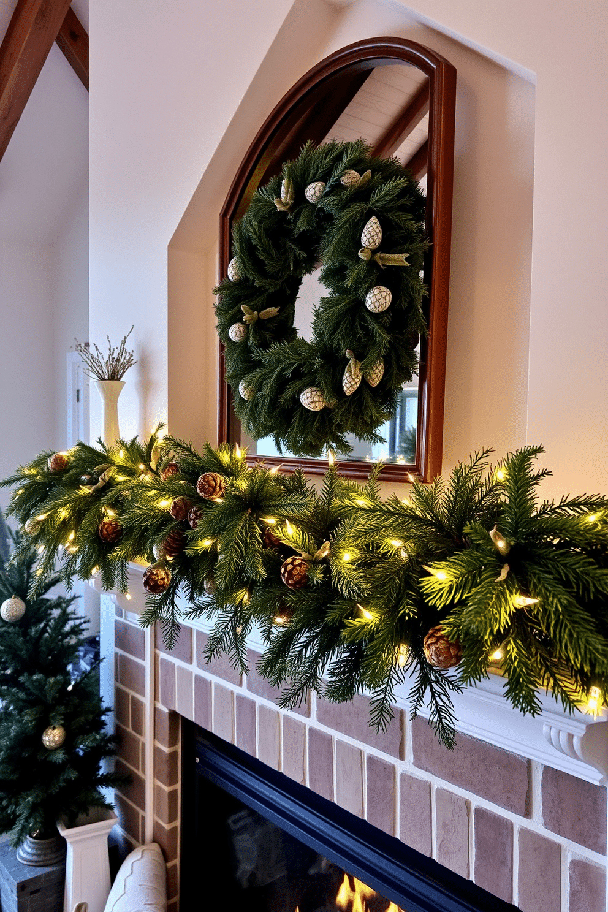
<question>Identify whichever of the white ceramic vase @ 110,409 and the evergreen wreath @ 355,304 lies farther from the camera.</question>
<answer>The white ceramic vase.</answer>
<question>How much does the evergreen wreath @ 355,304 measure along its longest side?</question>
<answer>58.7 centimeters.</answer>
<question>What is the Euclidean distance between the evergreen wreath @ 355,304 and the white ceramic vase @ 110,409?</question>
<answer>86.1 centimeters.</answer>
